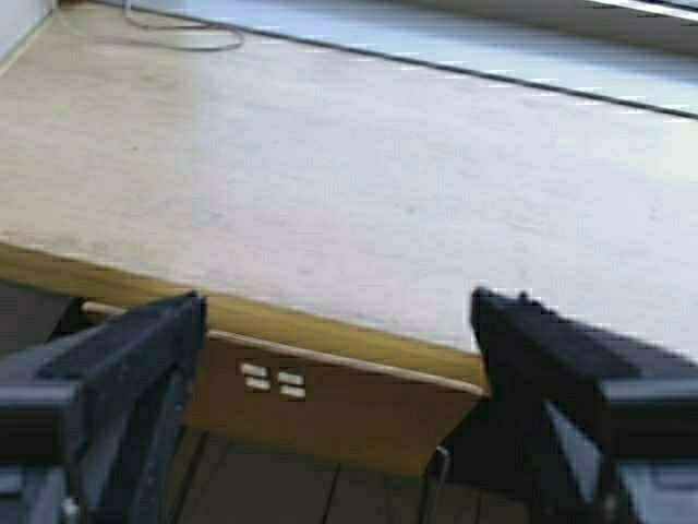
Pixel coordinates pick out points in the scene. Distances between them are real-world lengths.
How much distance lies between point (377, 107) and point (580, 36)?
0.38 metres

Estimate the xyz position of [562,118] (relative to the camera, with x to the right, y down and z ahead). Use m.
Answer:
(0.299, -0.235, 1.027)

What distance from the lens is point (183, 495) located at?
1340 millimetres

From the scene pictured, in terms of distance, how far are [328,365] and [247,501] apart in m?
0.79

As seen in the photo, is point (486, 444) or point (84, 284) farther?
point (486, 444)

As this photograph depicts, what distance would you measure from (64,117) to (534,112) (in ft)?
2.15

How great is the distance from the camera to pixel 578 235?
881mm

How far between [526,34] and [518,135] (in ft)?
0.85

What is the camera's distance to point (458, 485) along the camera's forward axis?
1387mm

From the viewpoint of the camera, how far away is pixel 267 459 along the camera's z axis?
1.40 m

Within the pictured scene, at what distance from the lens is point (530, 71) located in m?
1.10

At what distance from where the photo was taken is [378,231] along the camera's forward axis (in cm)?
87.3

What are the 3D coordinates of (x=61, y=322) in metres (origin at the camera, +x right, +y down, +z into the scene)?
(-0.560, 0.076, 1.385)

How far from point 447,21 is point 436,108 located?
0.23 meters

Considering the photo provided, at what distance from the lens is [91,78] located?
1041mm

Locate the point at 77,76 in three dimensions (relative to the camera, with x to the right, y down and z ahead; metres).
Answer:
(-0.397, -0.299, 1.041)

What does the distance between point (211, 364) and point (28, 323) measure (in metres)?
0.71

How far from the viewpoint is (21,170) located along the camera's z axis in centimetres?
91.1

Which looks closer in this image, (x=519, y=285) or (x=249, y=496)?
(x=519, y=285)

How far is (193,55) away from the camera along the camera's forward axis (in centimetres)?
108.8
